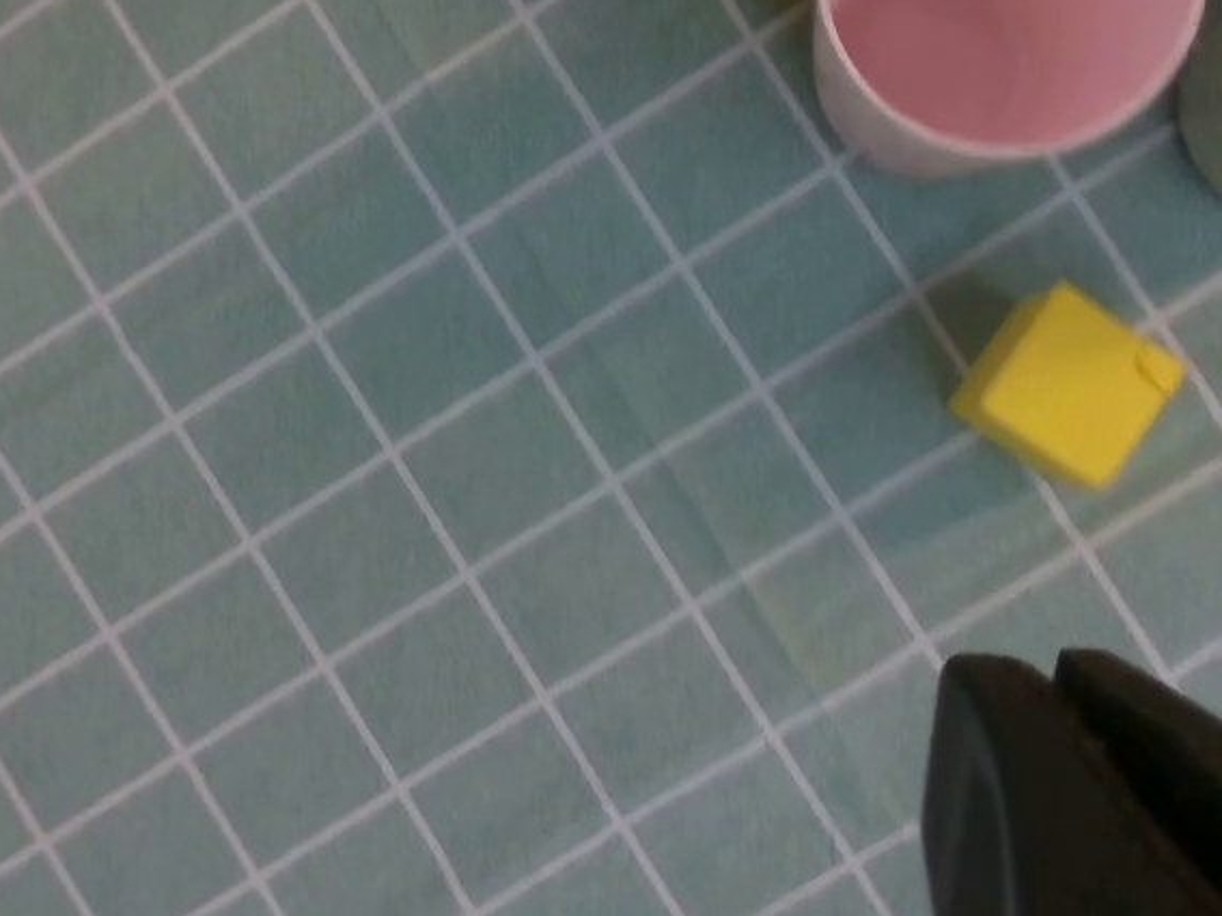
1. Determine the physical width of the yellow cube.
Approx. 1.7 inches
